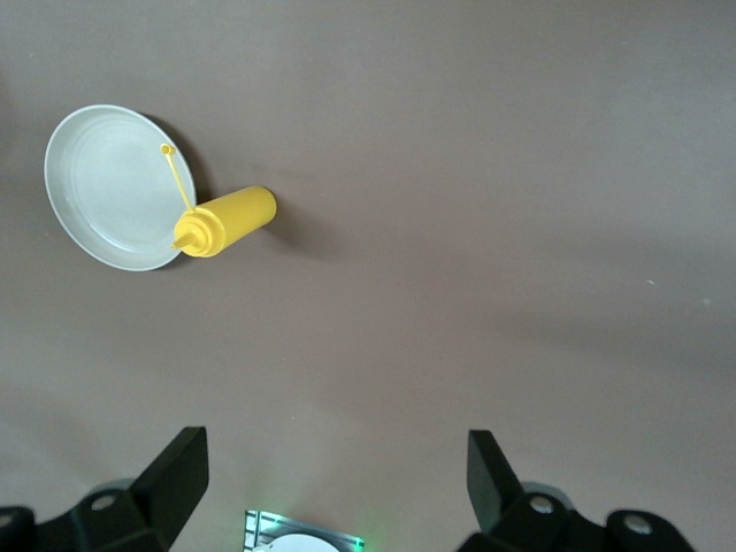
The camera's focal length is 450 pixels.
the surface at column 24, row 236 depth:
609 mm
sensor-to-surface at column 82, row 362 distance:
669 mm
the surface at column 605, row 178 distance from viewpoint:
464 mm
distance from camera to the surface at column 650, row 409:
544 mm
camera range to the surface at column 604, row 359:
532 mm
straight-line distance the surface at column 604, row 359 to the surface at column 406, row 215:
294 mm
